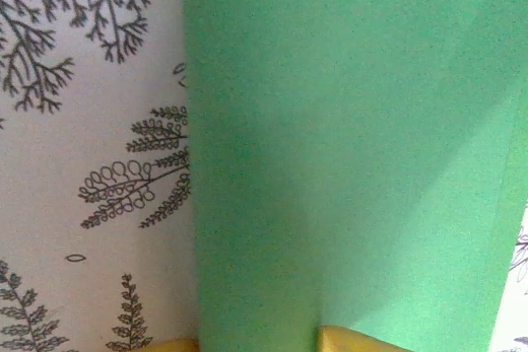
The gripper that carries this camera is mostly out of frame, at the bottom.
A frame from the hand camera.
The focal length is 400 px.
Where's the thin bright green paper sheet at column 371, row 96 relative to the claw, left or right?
right
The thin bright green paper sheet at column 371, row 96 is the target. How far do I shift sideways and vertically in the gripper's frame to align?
right by 0.9 inches and up by 2.2 inches
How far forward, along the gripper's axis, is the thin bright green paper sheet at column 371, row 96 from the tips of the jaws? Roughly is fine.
1 centimetre
